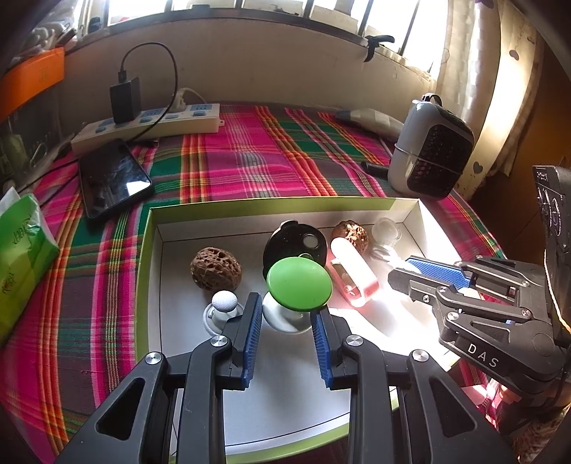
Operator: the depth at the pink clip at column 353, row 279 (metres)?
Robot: About 0.137 m.
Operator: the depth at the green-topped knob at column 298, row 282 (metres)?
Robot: About 0.106 m.
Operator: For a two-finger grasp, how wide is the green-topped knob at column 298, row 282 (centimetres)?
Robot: About 3.2 cm.
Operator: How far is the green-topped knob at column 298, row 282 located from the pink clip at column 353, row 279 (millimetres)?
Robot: About 49 mm.
